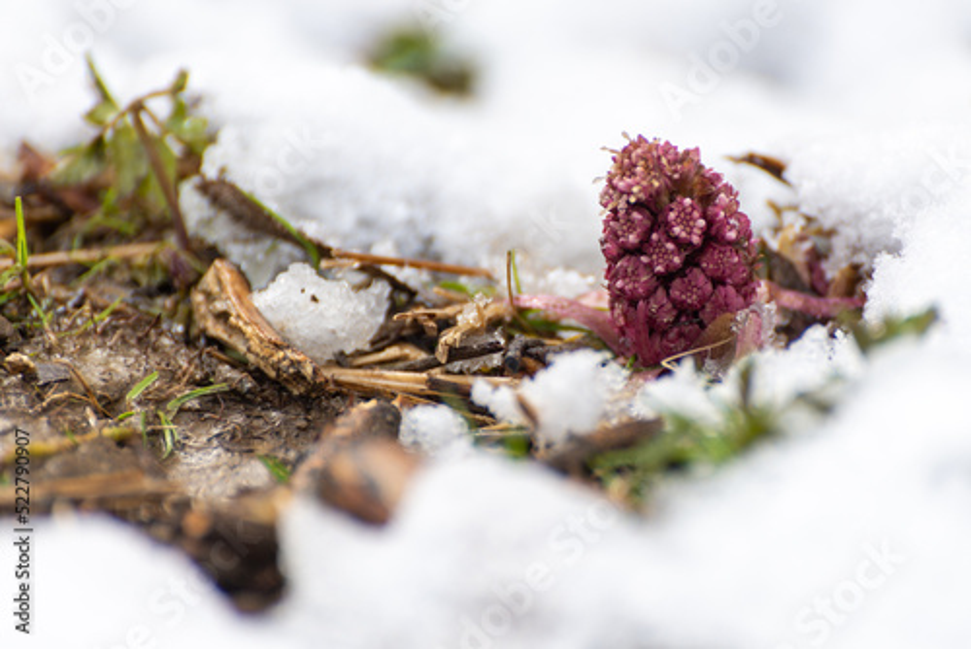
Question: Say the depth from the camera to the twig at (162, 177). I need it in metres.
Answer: That's 0.35 metres.

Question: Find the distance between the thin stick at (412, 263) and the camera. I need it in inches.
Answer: The depth is 13 inches.

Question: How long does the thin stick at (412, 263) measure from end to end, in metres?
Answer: I'd put the thin stick at (412, 263) at 0.05 metres.

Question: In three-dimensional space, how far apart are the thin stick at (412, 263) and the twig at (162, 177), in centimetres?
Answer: I'd say 8 centimetres.

